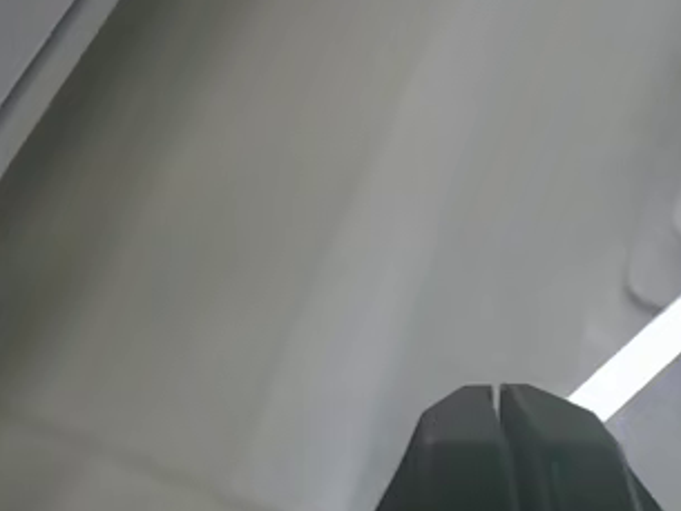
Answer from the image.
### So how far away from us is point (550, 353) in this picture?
0.128 metres.

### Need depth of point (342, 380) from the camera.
0.136 metres.

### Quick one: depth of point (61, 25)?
0.148 metres.

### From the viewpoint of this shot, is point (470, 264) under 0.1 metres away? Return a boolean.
False

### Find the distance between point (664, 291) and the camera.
0.128 metres.

